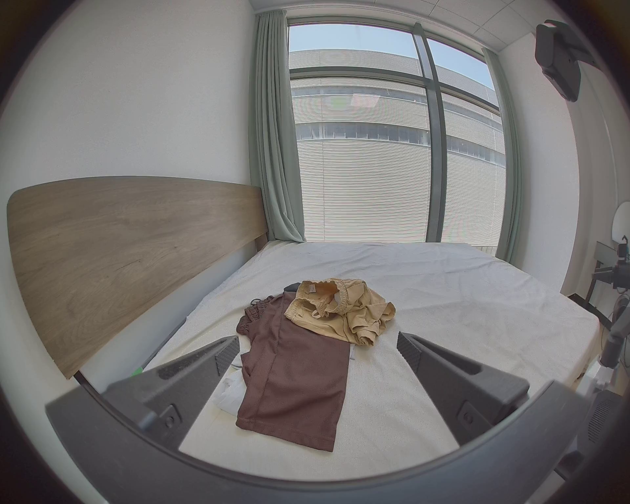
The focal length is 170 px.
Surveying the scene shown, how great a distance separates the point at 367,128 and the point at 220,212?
4.643ft

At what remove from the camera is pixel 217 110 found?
0.710m

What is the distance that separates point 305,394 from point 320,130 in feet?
5.567

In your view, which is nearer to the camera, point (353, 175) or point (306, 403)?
point (306, 403)

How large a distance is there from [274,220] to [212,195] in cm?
64.4

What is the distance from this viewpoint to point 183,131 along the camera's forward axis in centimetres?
50.5

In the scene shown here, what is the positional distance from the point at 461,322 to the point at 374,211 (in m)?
1.227

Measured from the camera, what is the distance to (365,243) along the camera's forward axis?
4.589ft

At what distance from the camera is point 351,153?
4.439 ft

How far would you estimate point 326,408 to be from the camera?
25.2 cm

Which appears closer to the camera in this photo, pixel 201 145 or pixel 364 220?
pixel 201 145

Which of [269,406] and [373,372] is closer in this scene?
[269,406]

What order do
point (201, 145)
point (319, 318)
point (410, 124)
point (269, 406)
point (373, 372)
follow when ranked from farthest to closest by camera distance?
point (410, 124), point (201, 145), point (319, 318), point (373, 372), point (269, 406)

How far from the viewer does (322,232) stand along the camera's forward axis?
1546 mm

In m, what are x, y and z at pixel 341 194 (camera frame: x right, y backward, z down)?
(0.234, -1.455, -0.517)

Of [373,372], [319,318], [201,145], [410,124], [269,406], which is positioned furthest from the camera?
[410,124]

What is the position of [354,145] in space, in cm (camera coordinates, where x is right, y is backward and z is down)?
(35.0, -133.2, -94.8)

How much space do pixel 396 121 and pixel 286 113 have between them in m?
1.009

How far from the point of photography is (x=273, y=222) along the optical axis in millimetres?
1381

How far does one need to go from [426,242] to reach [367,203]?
676 millimetres

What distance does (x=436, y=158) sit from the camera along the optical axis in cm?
126.4

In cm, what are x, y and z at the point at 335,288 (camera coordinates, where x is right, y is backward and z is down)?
(6.7, -52.9, 11.4)

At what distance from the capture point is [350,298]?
1.512 ft
